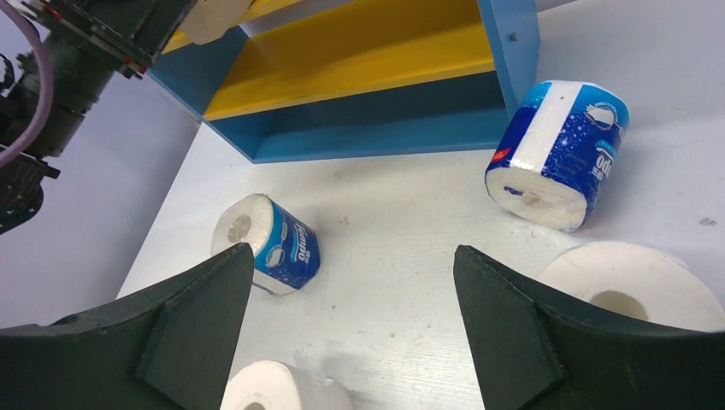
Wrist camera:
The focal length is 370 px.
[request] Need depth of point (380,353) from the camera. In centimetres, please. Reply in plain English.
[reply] The distance from the camera to point (380,353) is 42.1 cm.
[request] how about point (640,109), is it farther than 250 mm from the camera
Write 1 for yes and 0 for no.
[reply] 1
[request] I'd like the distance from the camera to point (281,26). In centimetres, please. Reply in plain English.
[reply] In camera coordinates, point (281,26) has a depth of 68.5 cm.
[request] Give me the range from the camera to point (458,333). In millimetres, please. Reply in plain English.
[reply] The range from the camera to point (458,333) is 391 mm.
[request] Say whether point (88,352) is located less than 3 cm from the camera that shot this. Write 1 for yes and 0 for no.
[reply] 0
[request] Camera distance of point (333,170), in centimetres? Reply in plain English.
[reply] In camera coordinates, point (333,170) has a depth of 62.1 cm.
